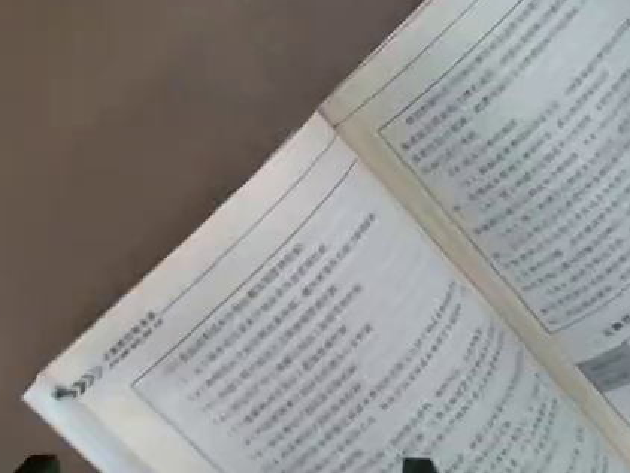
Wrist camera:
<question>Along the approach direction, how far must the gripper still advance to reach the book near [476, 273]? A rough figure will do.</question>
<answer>Around 4 inches forward.</answer>
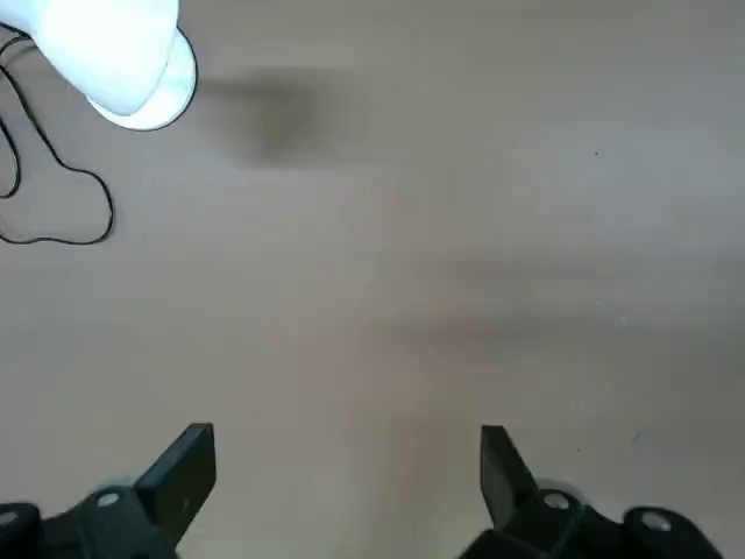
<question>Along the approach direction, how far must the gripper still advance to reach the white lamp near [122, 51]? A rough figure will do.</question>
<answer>Around 6 inches forward.</answer>
